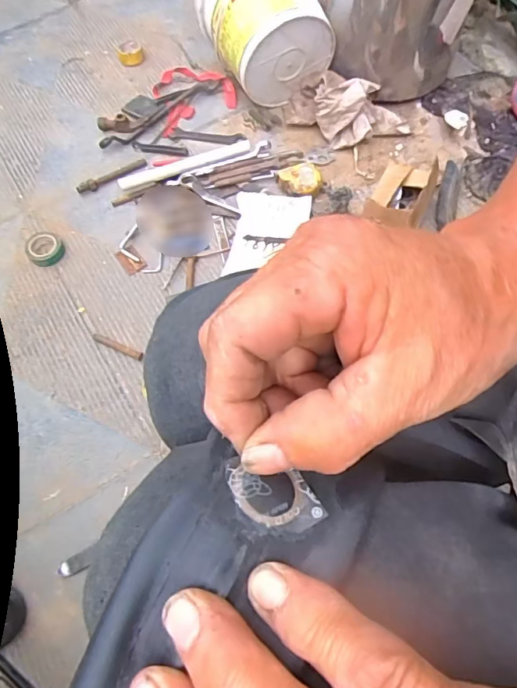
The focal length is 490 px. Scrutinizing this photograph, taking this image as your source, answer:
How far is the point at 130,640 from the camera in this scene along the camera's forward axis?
14.0 cm

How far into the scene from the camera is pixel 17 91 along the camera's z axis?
35.48 inches

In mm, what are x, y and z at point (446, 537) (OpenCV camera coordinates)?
(64, 66, 165)

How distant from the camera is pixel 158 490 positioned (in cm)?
17.3

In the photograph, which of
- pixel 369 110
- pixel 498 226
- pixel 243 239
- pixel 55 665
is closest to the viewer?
pixel 498 226

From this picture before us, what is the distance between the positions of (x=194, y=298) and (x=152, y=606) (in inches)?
5.38

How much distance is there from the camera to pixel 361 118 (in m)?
0.824

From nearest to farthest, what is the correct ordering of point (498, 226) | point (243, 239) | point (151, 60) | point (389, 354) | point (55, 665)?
point (389, 354) < point (498, 226) < point (55, 665) < point (243, 239) < point (151, 60)

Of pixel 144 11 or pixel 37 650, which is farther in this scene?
pixel 144 11

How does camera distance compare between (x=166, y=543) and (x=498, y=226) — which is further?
(x=498, y=226)

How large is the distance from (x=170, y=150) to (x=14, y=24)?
1.491 feet

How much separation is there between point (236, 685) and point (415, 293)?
4.41 inches

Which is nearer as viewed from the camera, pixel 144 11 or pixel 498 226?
pixel 498 226

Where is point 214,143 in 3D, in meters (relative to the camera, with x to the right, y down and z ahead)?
(-0.078, -0.355, 0.856)

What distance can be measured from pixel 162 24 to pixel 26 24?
0.872ft

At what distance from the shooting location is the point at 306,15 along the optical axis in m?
0.753

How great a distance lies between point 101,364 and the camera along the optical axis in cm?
69.3

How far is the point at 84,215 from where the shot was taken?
79.8 centimetres

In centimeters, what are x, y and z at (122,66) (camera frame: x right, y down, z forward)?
(-26.1, -53.2, 93.0)

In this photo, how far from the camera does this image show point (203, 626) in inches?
5.07

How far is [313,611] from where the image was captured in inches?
5.10

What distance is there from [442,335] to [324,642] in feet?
0.293

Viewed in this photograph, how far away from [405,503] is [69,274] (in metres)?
0.696
